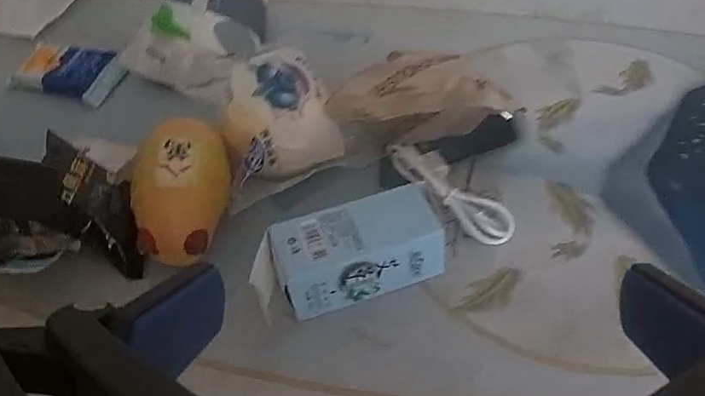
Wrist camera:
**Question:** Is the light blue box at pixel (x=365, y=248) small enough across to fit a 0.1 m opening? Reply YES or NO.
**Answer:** YES

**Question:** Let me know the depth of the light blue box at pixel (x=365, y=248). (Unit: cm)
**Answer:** 25.9 cm.

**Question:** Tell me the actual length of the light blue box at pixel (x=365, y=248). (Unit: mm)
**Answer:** 72 mm or so.

